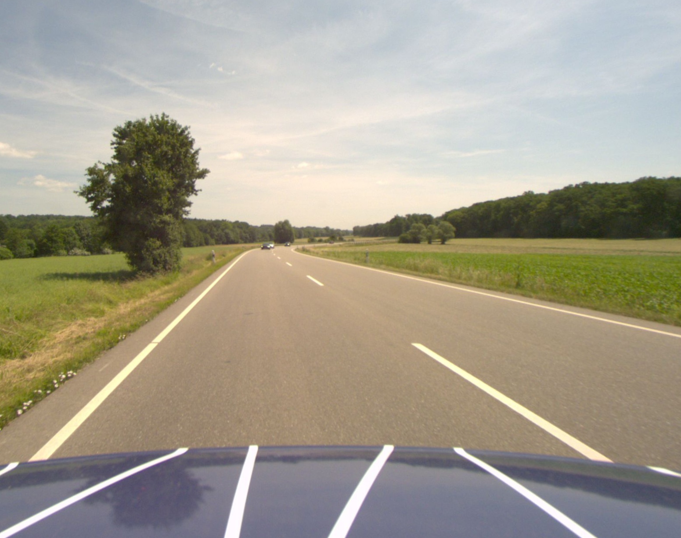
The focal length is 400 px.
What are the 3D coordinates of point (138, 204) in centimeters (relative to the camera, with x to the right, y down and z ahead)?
(-1069, -338, 1929)

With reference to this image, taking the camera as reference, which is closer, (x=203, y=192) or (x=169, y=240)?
(x=169, y=240)

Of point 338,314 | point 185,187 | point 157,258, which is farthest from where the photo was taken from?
point 185,187

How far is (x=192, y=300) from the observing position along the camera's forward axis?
35.5 feet

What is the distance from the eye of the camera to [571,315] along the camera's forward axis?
9.54 metres

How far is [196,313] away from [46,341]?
3134 mm

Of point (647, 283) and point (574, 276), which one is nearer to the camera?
point (647, 283)

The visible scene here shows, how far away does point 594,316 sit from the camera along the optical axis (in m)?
9.64

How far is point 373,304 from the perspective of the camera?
421 inches

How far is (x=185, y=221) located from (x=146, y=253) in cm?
728

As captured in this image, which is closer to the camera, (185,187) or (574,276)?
(185,187)

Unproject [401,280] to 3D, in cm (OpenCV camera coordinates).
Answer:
(222, 43, 1701)

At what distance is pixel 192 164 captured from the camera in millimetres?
23770

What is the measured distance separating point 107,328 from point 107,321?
1.89 m

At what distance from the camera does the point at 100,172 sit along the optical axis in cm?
1823

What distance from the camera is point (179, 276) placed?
1911 cm

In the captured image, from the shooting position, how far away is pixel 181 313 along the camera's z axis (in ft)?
29.1

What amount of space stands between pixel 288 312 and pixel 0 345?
5.81m

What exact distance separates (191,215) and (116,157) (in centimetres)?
625

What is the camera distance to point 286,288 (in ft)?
46.0

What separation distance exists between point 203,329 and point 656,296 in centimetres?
2312

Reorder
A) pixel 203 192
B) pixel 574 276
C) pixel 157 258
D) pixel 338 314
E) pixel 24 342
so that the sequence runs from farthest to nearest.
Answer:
pixel 574 276 → pixel 203 192 → pixel 157 258 → pixel 338 314 → pixel 24 342

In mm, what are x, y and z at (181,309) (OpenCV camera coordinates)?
(-3963, 1027, 9406)
